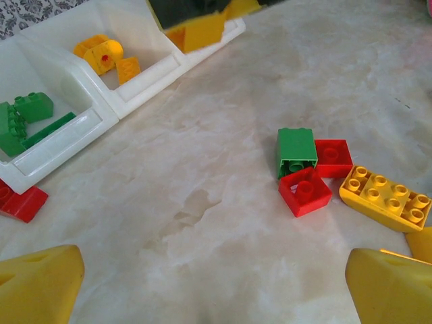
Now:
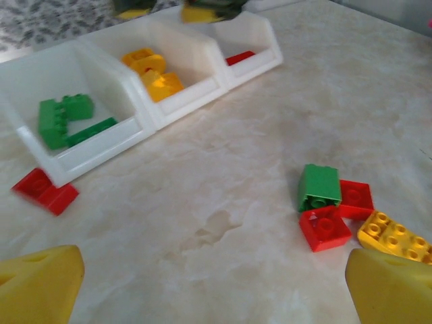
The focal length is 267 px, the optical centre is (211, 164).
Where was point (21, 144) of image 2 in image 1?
out of view
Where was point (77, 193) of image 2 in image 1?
[47, 196]
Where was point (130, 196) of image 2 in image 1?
[103, 190]
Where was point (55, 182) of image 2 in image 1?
[15, 189]
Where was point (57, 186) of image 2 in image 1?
[19, 192]
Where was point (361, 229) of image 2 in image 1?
[341, 186]
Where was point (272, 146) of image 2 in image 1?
[244, 117]
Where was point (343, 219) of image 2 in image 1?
[323, 178]
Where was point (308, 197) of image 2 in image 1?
[284, 162]
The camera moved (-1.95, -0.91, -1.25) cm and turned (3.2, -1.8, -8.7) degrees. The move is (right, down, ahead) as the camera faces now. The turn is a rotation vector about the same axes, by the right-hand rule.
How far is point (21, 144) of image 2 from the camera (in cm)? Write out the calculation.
Same point in image 1: out of view, so can't triangulate
Depth by eye ≈ 33.8 cm
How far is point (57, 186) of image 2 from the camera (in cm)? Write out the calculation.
Same point in image 1: (19, 192)
Lens distortion: small
Without the rotation = (19, 192) rotated by (-3.2, 1.8, 8.7) degrees = (28, 178)
Shift in x = 28 - 57 = -29 px
Pixels from centre = 28 - 211 = -183 px
Depth = (focal length × move right - pixels from centre × move ahead) / shift = (267 × (-1.95) - (-183) × (-1.25)) / (-29) = (-520.65 - 228.75) / (-29) = -749.4 / (-29) = 25.8 cm
